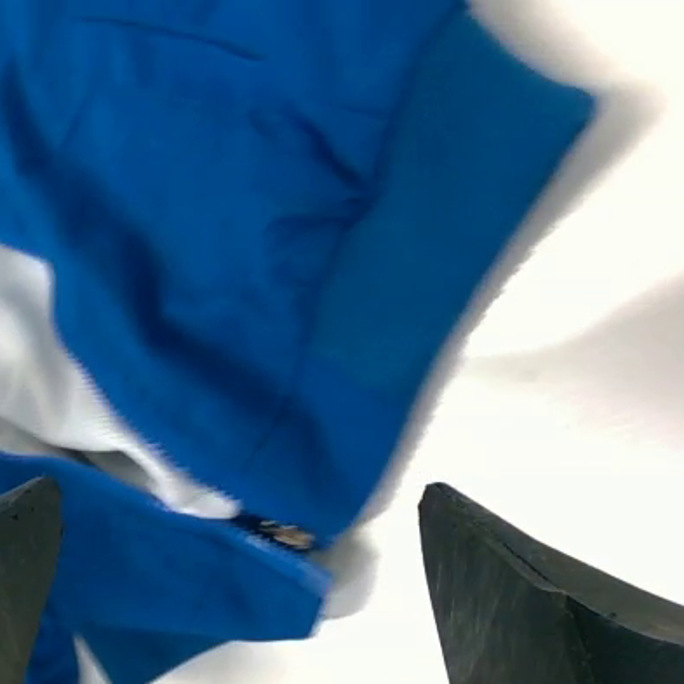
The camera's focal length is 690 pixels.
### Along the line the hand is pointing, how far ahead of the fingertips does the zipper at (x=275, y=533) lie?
0.051 meters

